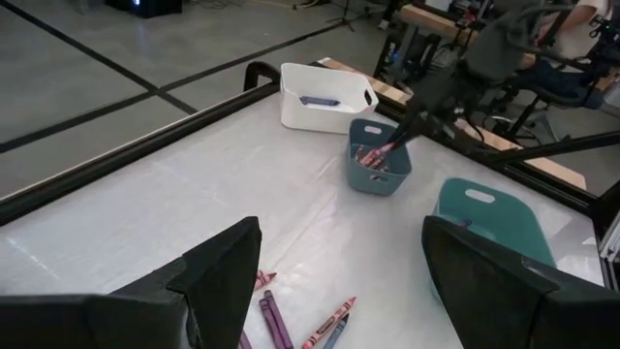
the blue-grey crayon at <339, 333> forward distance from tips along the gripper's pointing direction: 18.1 cm
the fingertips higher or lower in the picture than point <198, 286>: higher
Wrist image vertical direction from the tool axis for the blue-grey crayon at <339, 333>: down
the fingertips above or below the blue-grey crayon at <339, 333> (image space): above
